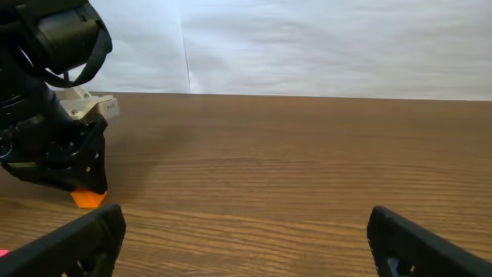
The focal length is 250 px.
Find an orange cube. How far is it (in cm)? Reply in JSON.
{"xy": [88, 197], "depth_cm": 32.1}
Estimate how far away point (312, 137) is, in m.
0.467
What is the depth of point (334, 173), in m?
0.379
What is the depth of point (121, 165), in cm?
41.1
